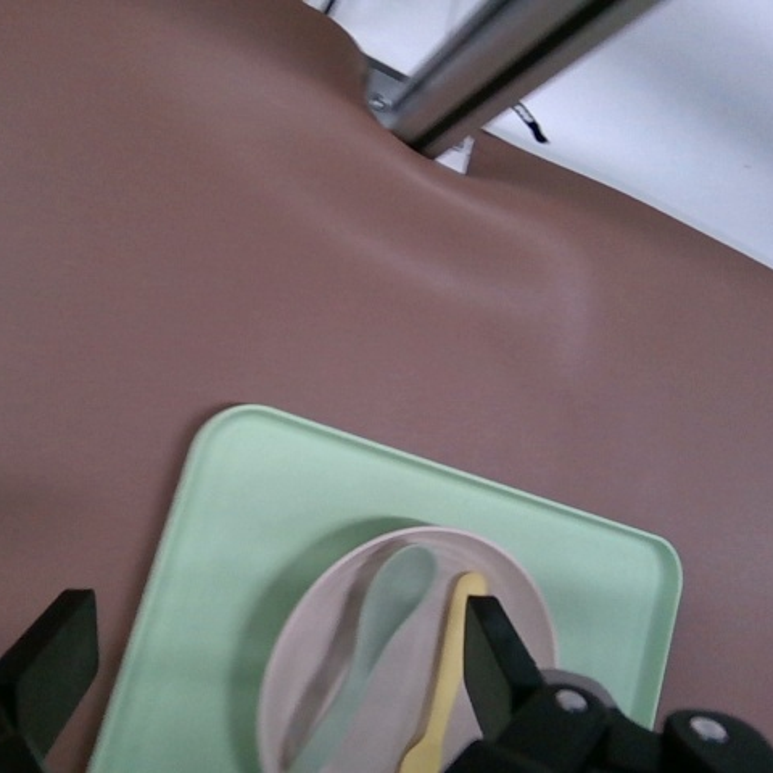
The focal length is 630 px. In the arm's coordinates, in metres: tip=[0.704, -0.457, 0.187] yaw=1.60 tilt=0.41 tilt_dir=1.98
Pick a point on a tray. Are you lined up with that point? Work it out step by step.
Tray: pixel (281, 491)
Where the gripper would land: (175, 530)
Offset right in the picture ≈ 0.061 m
Offset up in the picture ≈ 0.017 m
Picture right, in the arm's axes = (cos(yaw), sin(yaw)) = (cos(1.60), sin(1.60)) = (-0.029, 1.000)
Picture up, in the arm's axes = (-sin(yaw), cos(yaw)) = (-1.000, -0.029)
Move = offset right × picture right + offset up × picture up = 0.061 × (-0.029, 1.000) + 0.017 × (-1.000, -0.029) = (-0.019, 0.061) m
Target = tip + move = (0.704, -0.457) + (-0.019, 0.061) = (0.685, -0.396) m
Length of the move = √((-0.019)² + 0.061²) = 0.064 m
Lined up (within 0.02 m)? 0.064 ≥ 0.02, so no
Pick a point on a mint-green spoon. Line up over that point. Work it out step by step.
Mint-green spoon: pixel (403, 580)
Where the gripper would land: (175, 530)
Offset right in the picture ≈ 0.129 m
Offset up in the picture ≈ -0.037 m
Picture right, in the arm's axes = (cos(yaw), sin(yaw)) = (cos(1.60), sin(1.60)) = (-0.029, 1.000)
Picture up, in the arm's axes = (-sin(yaw), cos(yaw)) = (-1.000, -0.029)
Move = offset right × picture right + offset up × picture up = 0.129 × (-0.029, 1.000) + (-0.037) × (-1.000, -0.029) = (0.033, 0.130) m
Target = tip + move = (0.704, -0.457) + (0.033, 0.130) = (0.737, -0.327) m
Length of the move = √(0.033² + 0.130²) = 0.134 m
Lined up already (within 0.02 m)? 0.134 ≥ 0.02, so no
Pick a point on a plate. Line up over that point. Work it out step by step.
Plate: pixel (306, 667)
Where the gripper would land: (175, 530)
Offset right in the picture ≈ 0.071 m
Offset up in the picture ≈ -0.080 m
Picture right, in the arm's axes = (cos(yaw), sin(yaw)) = (cos(1.60), sin(1.60)) = (-0.029, 1.000)
Picture up, in the arm's axes = (-sin(yaw), cos(yaw)) = (-1.000, -0.029)
Move = offset right × picture right + offset up × picture up = 0.071 × (-0.029, 1.000) + (-0.080) × (-1.000, -0.029) = (0.078, 0.073) m
Target = tip + move = (0.704, -0.457) + (0.078, 0.073) = (0.782, -0.384) m
Length of the move = √(0.078² + 0.073²) = 0.107 m
Lined up already (within 0.02 m)? 0.107 ≥ 0.02, so no
